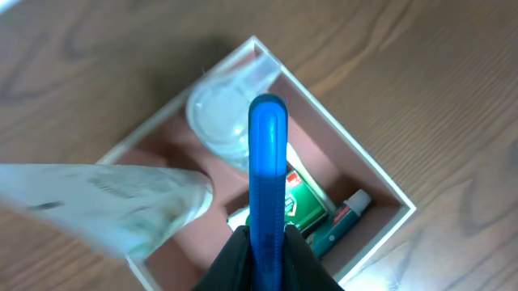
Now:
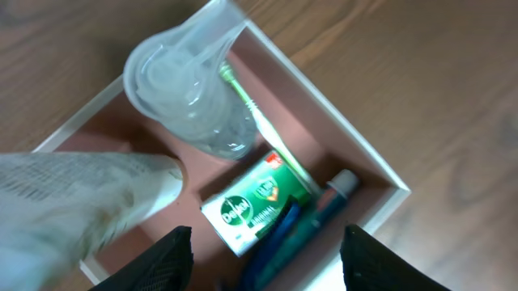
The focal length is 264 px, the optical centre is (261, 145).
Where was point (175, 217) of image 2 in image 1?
[203, 228]
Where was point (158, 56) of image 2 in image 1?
[214, 95]
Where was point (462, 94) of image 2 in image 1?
[470, 123]
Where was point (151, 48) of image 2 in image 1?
[209, 90]
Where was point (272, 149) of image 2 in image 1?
[293, 170]
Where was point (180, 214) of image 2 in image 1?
[208, 226]
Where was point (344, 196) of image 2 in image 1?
[357, 214]
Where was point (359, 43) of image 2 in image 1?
[372, 75]
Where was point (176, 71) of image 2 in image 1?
[227, 106]
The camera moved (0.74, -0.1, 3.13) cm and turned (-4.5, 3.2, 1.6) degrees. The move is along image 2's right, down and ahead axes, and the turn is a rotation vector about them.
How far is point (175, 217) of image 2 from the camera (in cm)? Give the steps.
In image 1: (203, 228)
Lens distortion: small
With the camera's turn undone = (203, 228) rotated by (4.5, -3.2, -1.6) degrees = (191, 208)
Disparity in x = 191 - 175 = 16 px
Pixels from centre = 191 - 261 = -70 px
Depth = (focal length × move right - pixels from centre × move ahead) / disparity = (264 × 0.74 - (-70) × 3.13) / 16 = (195.36 - (-219.1)) / 16 = 414.46 / 16 = 25.9 cm
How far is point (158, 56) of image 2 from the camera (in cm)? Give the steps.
In image 1: (214, 95)
Lens distortion: small
With the camera's turn undone = (214, 95) rotated by (4.5, -3.2, -1.6) degrees = (196, 74)
Disparity in x = 196 - 158 = 38 px
Pixels from centre = 196 - 261 = -65 px
Depth = (focal length × move right - pixels from centre × move ahead) / disparity = (264 × 0.74 - (-65) × 3.13) / 38 = (195.36 - (-203.45)) / 38 = 398.81 / 38 = 10.5 cm
